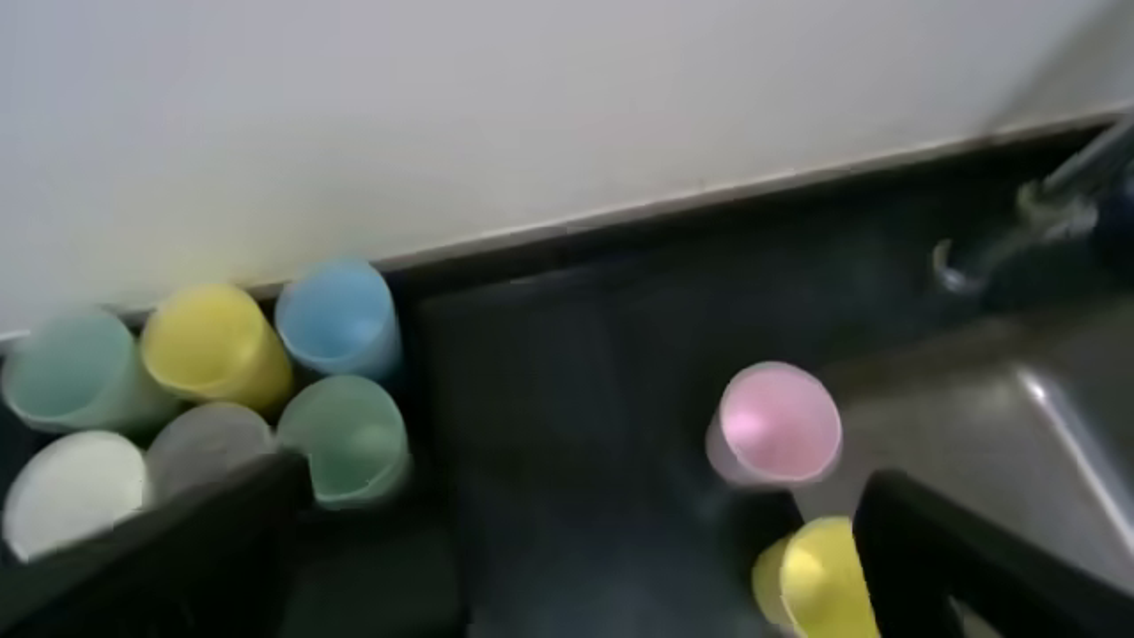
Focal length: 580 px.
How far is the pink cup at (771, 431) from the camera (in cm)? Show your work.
Physical span: about 7.8 cm
Endpoints: (741, 462), (820, 383)
Span in the image = sqrt((820 - 741)^2 + (462 - 383)^2) = 112 px
Depth = focal length * physical span / span in the image = 580 * 7.8 / 112 = 40.4 cm
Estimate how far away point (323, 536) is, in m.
0.396
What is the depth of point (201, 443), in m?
0.340
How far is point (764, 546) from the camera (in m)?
0.414
